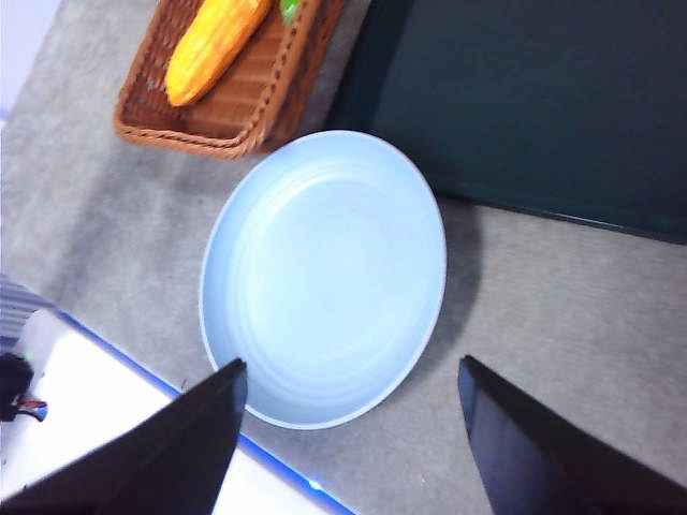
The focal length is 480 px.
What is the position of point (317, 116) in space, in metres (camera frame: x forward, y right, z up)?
(0.395, -0.028, 0.114)

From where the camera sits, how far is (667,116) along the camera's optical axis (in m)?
0.253

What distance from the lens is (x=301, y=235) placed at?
0.367 m

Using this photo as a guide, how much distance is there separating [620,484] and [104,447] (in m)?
0.079

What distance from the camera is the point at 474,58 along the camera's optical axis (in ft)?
1.069

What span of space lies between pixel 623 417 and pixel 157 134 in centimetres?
37.3

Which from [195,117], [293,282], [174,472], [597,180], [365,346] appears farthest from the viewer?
[195,117]

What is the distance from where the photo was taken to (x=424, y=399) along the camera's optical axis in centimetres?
28.5

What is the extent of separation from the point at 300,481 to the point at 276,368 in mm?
74

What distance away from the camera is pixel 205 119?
0.455 meters

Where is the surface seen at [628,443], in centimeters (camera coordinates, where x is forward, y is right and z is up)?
(22.7, 12.9, -8.8)

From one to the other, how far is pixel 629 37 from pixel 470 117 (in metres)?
0.096

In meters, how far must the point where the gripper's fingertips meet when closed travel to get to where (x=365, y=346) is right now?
0.190

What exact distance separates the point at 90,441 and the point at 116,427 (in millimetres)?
35

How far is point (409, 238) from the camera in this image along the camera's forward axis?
0.318 metres

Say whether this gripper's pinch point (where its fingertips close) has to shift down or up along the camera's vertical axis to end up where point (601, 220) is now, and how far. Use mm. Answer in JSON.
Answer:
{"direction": "up", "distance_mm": 48}

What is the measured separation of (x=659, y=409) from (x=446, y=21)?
278 mm

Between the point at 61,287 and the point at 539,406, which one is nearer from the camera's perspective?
the point at 539,406

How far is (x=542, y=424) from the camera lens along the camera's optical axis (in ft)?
0.282

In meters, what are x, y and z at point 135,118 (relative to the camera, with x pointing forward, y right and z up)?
(0.442, -0.196, 0.125)

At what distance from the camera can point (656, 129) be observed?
0.254 m

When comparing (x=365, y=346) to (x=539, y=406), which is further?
(x=365, y=346)

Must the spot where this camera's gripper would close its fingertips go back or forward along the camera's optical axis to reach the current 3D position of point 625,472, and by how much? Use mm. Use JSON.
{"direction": "back", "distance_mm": 52}

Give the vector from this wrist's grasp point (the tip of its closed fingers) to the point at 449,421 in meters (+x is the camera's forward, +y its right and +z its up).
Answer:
(0.151, 0.054, -0.064)

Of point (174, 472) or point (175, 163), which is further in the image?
point (175, 163)

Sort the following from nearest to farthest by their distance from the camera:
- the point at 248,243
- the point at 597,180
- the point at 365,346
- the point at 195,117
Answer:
the point at 597,180 → the point at 365,346 → the point at 248,243 → the point at 195,117

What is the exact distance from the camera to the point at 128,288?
1.524ft
